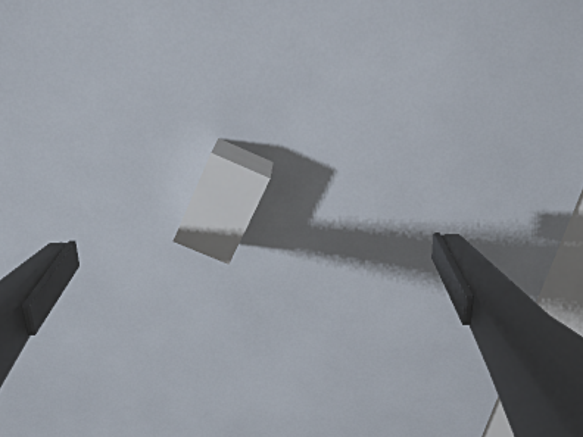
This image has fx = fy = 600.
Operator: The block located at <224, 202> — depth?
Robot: about 17.0 centimetres
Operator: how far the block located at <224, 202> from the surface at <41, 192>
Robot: about 6.1 centimetres
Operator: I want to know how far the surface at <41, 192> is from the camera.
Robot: about 18.6 centimetres
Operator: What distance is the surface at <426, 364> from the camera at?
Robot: about 20.9 centimetres
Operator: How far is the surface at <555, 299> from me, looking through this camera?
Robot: about 19.7 centimetres
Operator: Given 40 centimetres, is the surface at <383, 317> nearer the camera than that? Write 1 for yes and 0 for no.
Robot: 1
